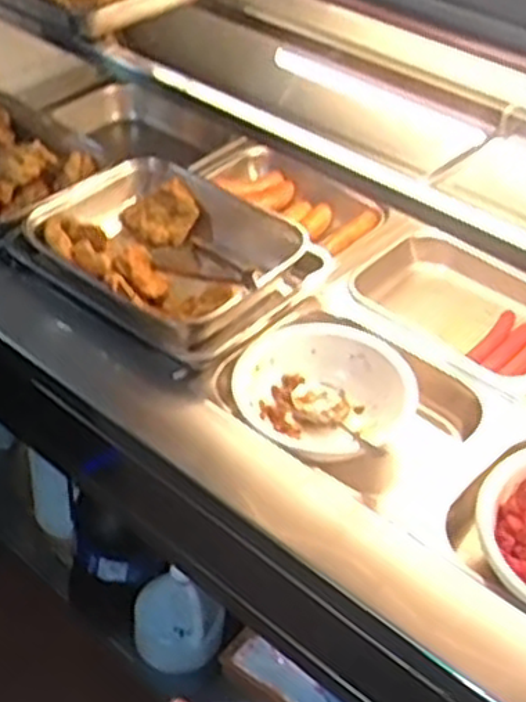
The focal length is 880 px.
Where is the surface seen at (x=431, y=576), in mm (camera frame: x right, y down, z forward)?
(178, 239, 916)

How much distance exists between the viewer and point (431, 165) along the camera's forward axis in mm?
1385

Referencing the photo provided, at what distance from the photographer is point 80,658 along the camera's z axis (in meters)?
1.84

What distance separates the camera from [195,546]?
1.13 meters

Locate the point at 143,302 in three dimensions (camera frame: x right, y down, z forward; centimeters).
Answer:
(-15.5, -6.1, 114.2)

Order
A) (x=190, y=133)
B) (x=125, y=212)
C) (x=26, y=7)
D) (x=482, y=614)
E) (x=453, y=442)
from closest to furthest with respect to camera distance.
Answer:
(x=482, y=614) → (x=453, y=442) → (x=26, y=7) → (x=125, y=212) → (x=190, y=133)

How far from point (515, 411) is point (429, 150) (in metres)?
0.45

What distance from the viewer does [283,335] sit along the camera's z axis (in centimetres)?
115.7

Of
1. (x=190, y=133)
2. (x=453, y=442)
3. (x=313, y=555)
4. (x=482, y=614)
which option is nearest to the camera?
(x=482, y=614)

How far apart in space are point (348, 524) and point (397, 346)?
0.29m

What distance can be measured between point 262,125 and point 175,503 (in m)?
0.48

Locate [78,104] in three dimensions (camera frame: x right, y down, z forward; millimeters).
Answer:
(-345, -454, 1683)

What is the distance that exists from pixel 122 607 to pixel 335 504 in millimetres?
679

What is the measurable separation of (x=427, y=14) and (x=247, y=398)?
493 mm

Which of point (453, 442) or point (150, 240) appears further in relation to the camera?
point (150, 240)

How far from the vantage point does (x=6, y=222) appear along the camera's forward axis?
1.24 metres

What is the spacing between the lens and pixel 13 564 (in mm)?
1852

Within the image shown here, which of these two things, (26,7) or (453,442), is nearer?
(453,442)

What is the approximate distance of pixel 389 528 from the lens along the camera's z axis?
36.85 inches

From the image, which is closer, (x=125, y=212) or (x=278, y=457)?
(x=278, y=457)

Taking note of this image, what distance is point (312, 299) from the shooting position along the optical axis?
1.24 meters

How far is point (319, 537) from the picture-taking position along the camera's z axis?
0.98 metres

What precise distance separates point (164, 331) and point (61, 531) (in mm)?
639
